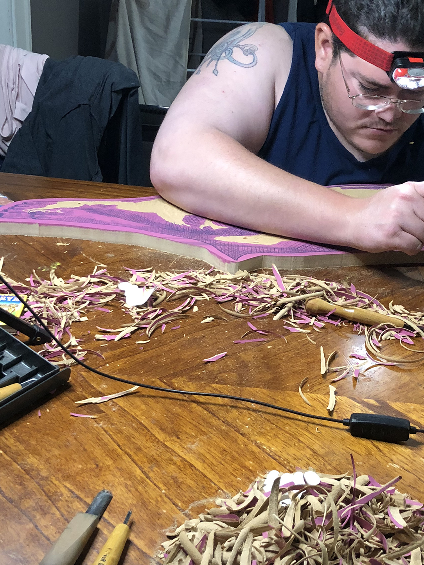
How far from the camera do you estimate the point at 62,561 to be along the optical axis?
0.57 m

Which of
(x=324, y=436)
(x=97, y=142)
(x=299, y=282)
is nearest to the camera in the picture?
(x=324, y=436)

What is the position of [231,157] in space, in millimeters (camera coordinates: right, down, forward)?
(36, -220, 1216)

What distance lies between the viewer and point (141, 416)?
780mm

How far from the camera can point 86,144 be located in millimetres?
1828

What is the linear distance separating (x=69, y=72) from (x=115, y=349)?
114 cm

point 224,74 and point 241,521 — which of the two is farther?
point 224,74

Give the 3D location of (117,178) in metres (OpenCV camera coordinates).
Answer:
(-0.27, -0.29, 1.98)

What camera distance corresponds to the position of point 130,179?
6.26 ft

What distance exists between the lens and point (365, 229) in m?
1.13

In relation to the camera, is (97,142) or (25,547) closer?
(25,547)

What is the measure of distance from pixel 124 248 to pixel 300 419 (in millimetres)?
512

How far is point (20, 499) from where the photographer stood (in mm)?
660

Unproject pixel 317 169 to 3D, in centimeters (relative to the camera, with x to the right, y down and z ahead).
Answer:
(22, -23, 141)

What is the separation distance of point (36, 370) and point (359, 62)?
782 millimetres

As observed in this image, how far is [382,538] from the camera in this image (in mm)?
609

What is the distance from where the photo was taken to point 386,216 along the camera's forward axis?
112 cm

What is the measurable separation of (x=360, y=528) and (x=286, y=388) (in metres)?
0.24

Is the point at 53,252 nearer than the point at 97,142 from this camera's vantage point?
Yes

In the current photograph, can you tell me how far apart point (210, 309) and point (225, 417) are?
0.84 feet

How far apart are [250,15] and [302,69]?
4.26ft

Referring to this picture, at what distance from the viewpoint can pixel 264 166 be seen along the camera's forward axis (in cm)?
122

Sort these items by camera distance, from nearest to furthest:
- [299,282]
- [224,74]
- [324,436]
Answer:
[324,436] → [299,282] → [224,74]
